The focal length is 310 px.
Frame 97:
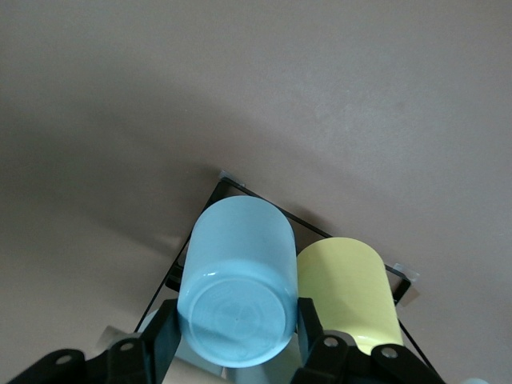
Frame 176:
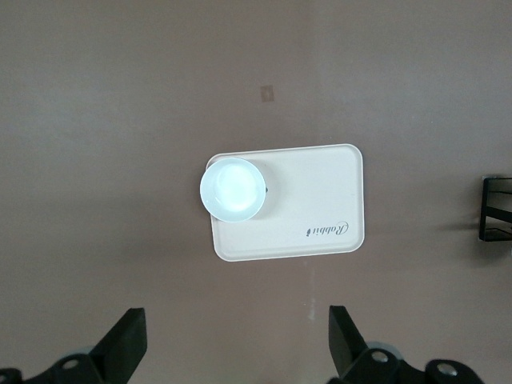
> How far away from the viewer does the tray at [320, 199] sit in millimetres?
approx. 620 mm
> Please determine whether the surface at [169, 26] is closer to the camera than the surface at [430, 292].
yes
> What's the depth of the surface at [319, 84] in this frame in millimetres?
approx. 584 mm
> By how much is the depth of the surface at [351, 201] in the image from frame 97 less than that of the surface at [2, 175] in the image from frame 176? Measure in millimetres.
293 mm
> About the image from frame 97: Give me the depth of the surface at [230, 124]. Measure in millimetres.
approx. 293 mm
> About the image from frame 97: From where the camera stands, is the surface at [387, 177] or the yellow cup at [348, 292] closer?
the yellow cup at [348, 292]
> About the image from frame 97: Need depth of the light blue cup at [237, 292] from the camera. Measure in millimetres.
approx. 142 mm
